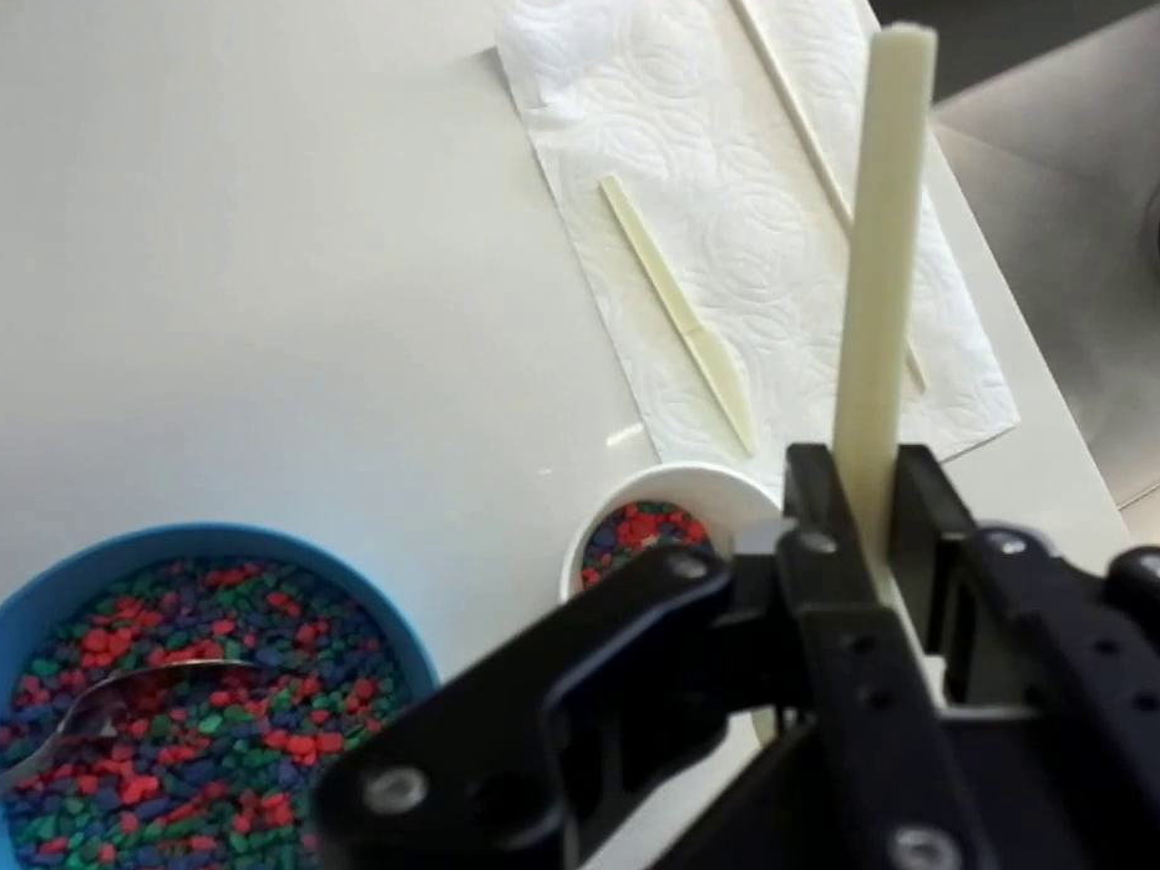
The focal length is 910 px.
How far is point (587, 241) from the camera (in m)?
0.431
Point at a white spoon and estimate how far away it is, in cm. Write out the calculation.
Location: (885, 222)
Opposite edges: (846, 302), (910, 308)
Size in pixels = √((910 − 846)² + (308 − 302)²) = 64 px
Real size ≈ 1.1 cm
Depth = focal length × real size / size in pixels = 910 × 1.1 / 64 = 15.6 cm
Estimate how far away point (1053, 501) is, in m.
0.469
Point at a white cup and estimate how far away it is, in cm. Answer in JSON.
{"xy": [702, 478], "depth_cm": 33.3}
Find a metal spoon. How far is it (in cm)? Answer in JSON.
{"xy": [47, 752], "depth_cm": 32.4}
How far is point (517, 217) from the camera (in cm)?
42.6
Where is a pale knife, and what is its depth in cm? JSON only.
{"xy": [677, 303], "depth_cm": 43.6}
